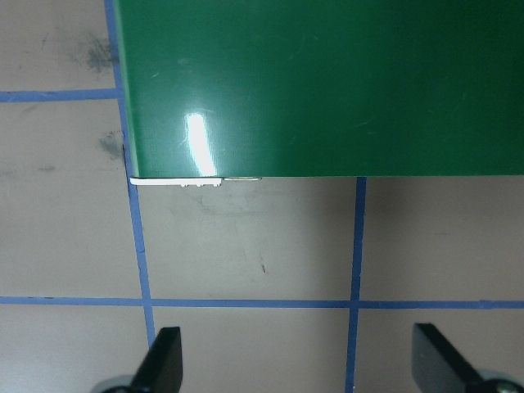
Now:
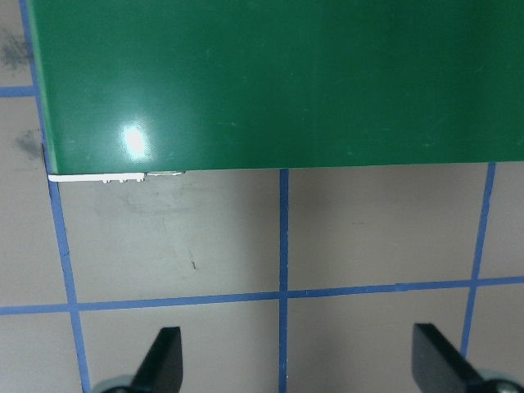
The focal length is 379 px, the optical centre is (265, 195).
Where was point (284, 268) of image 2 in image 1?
[356, 277]
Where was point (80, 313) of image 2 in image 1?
[153, 308]
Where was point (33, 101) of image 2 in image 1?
[115, 103]
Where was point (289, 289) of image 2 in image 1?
[361, 299]
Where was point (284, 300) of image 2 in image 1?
[355, 310]
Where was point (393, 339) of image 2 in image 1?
[473, 359]
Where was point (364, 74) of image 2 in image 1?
[462, 73]
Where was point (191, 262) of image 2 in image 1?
[262, 265]
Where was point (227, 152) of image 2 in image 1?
[305, 158]
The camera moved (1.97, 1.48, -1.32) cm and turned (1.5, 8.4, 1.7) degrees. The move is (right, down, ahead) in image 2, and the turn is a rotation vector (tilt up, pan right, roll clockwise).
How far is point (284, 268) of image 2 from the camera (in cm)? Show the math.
Same point in image 1: (356, 277)
Lens distortion: small
Without the rotation = (356, 277) rotated by (-1.5, -8.4, -1.7) degrees = (302, 283)
Disparity in x = 302 - 284 = 18 px
Pixels from centre = 302 - 265 = 37 px
Depth = (focal length * move right - pixels from centre * move ahead) / disparity = (379 * 1.97 - 37 * (-1.32)) / 18 = (746.63 - (-48.84)) / 18 = 795.47 / 18 = 44.2 cm
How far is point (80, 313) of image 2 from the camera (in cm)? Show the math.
Same point in image 1: (153, 308)
Lens distortion: small
Without the rotation = (153, 308) rotated by (-1.5, -8.4, -1.7) degrees = (92, 330)
Disparity in y = 330 - 313 = 17 px
Pixels from centre = 330 - 195 = 135 px
Depth = (focal length * move down - pixels from centre * move ahead) / disparity = (379 * 1.48 - 135 * (-1.32)) / 17 = (560.92 - (-178.2)) / 17 = 739.12 / 17 = 43.5 cm
